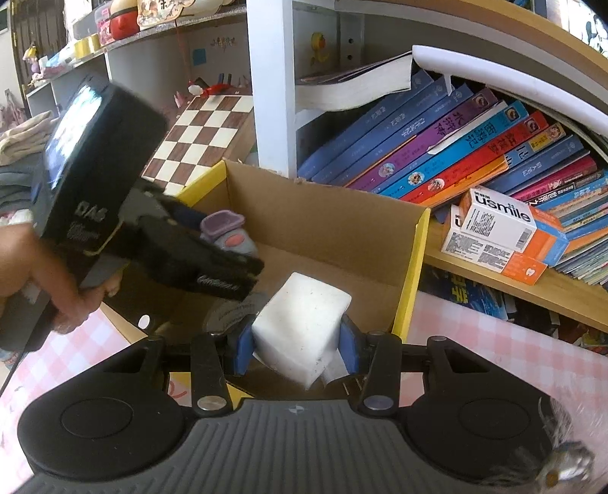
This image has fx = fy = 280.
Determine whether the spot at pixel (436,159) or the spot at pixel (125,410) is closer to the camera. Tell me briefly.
Should be the spot at pixel (125,410).
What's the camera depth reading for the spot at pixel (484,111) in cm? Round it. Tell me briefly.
Close to 23 cm.
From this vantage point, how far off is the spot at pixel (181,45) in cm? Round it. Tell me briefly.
Approximately 52 cm.
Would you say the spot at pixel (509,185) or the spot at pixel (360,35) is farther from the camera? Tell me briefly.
the spot at pixel (360,35)
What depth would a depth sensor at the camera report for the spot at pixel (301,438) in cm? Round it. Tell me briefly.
Around 5 cm.
